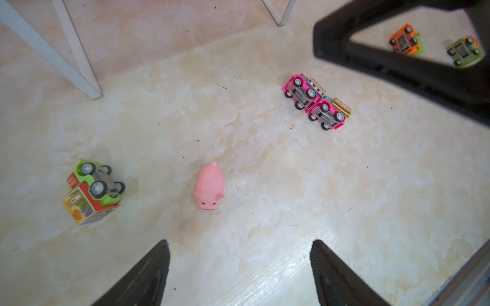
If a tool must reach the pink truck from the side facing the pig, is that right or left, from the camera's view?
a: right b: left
b
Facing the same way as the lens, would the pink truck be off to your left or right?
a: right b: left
a
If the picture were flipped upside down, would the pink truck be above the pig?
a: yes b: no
b
